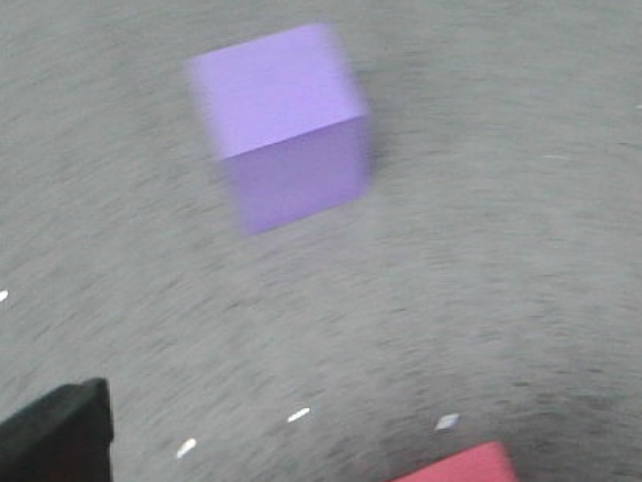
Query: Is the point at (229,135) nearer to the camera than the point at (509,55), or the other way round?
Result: the point at (229,135)
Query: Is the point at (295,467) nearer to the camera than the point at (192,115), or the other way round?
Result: the point at (295,467)
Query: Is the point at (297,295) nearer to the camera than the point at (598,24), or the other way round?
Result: the point at (297,295)
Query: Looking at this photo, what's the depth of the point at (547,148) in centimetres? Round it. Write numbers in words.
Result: thirty-eight centimetres
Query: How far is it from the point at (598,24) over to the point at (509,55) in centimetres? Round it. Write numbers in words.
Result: six centimetres
